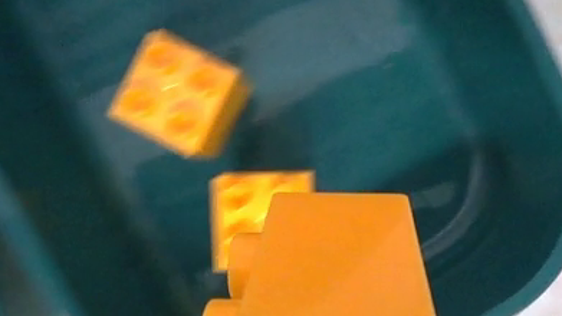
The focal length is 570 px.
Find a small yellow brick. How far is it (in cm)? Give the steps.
Pixel: (180, 96)
Edges: (158, 141), (204, 51)
Apparent size = √((204 - 158)² + (141 - 51)²) = 101 px
Physical size ≈ 3.4 cm
Depth = focal length · physical size / apparent size = 570 · 3.4 / 101 = 19.2 cm
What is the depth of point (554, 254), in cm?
16.4
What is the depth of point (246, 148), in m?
0.23
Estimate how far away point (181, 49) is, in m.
0.19
